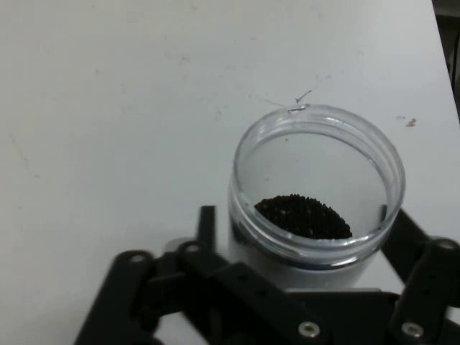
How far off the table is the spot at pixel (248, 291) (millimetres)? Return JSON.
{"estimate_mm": 199}
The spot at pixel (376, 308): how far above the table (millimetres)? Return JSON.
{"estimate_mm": 195}
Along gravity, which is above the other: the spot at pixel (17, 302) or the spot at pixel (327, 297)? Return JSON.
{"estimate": "spot at pixel (327, 297)"}
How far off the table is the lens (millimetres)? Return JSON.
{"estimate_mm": 308}
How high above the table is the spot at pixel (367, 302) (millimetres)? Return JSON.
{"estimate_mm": 193}
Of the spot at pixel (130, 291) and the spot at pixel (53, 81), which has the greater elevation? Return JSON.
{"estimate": "spot at pixel (130, 291)"}
